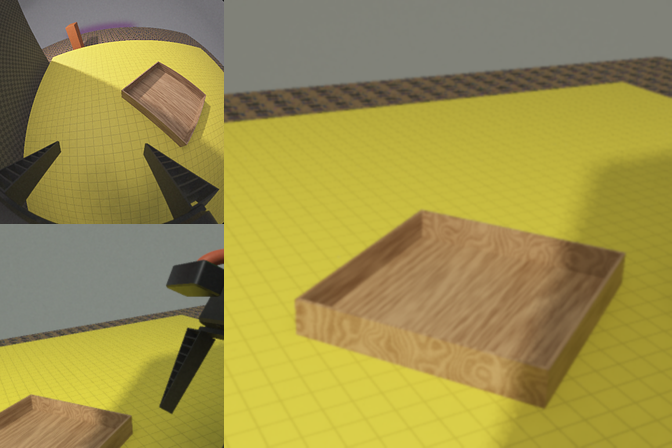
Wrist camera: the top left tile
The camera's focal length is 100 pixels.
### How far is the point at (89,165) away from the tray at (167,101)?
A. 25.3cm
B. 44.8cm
A

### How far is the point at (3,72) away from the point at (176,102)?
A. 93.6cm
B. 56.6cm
B

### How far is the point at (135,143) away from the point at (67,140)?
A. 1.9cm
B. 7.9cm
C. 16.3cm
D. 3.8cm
C

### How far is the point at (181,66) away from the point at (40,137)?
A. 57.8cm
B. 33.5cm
A

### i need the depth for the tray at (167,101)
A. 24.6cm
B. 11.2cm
A

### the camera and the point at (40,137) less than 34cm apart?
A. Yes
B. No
A

